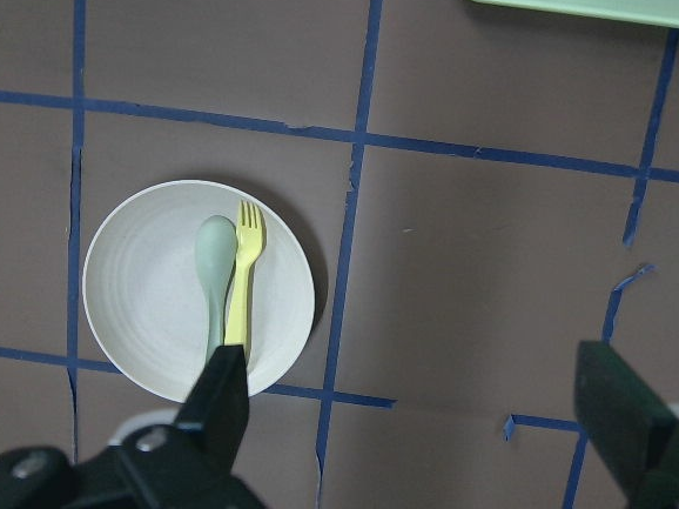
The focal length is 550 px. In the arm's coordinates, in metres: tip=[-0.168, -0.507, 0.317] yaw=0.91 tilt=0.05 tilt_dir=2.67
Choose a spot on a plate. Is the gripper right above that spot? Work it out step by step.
Plate: pixel (145, 306)
Where the gripper would land: (395, 211)
Offset right in the picture ≈ -0.226 m
Offset up in the picture ≈ -0.083 m
Picture right, in the arm's axes = (cos(yaw), sin(yaw)) = (cos(0.91), sin(0.91)) = (0.614, 0.790)
Picture up, in the arm's axes = (-sin(yaw), cos(yaw)) = (-0.790, 0.614)
Move = offset right × picture right + offset up × picture up = -0.226 × (0.614, 0.790) + (-0.083) × (-0.790, 0.614) = (-0.073, -0.230) m
Goal = tip + move = (-0.168, -0.507) + (-0.073, -0.230) = (-0.241, -0.737) m
Length of the move = √((-0.073)² + (-0.230)²) = 0.241 m
Lined up (within 0.02 m)? 0.241 ≥ 0.02, so no
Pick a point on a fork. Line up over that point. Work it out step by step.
Fork: pixel (249, 229)
Where the gripper would land: (395, 211)
Offset right in the picture ≈ -0.125 m
Offset up in the picture ≈ -0.012 m
Picture right, in the arm's axes = (cos(yaw), sin(yaw)) = (cos(0.91), sin(0.91)) = (0.614, 0.790)
Picture up, in the arm's axes = (-sin(yaw), cos(yaw)) = (-0.790, 0.614)
Move = offset right × picture right + offset up × picture up = -0.125 × (0.614, 0.790) + (-0.012) × (-0.790, 0.614) = (-0.067, -0.106) m
Goal = tip + move = (-0.168, -0.507) + (-0.067, -0.106) = (-0.235, -0.613) m
Length of the move = √((-0.067)² + (-0.106)²) = 0.125 m
Lined up to begin with (within 0.02 m)? 0.125 ≥ 0.02, so no
